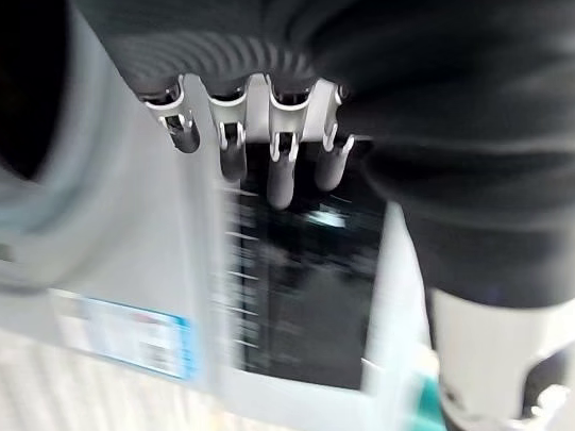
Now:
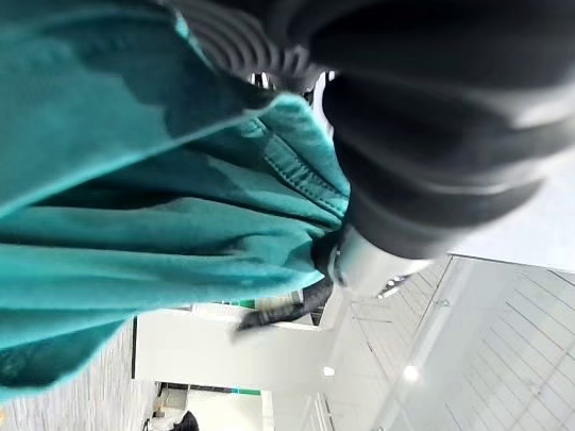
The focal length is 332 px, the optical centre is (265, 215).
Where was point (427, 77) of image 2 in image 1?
on the gripper
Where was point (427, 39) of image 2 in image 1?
on the gripper
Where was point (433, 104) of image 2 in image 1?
on the gripper
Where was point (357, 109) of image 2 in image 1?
on the gripper
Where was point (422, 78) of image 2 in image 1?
on the gripper
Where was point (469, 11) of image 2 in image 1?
on the gripper
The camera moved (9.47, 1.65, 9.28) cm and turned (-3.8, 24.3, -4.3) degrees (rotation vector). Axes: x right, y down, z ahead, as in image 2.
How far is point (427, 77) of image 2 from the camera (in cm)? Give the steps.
Same point in image 1: it moves with the camera, so can't triangulate
Depth: about 5.5 cm
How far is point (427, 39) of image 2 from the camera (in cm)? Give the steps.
Same point in image 1: it moves with the camera, so can't triangulate
Depth: about 5.1 cm
